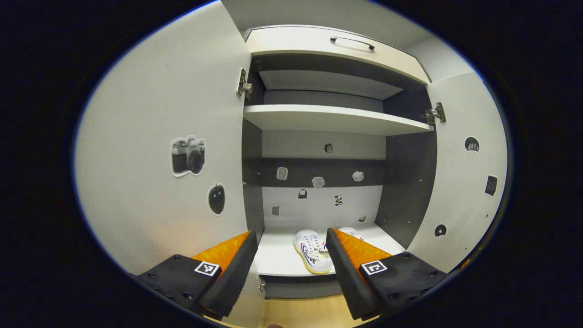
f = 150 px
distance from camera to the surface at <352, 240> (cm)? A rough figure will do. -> 11 centimeters
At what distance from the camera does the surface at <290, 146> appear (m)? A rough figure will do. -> 0.40 meters
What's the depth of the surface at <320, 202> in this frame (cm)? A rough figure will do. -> 43 centimeters
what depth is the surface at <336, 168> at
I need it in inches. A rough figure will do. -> 16 inches
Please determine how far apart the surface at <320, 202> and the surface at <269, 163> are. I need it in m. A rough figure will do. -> 0.21 meters
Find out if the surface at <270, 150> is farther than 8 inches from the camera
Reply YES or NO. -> YES
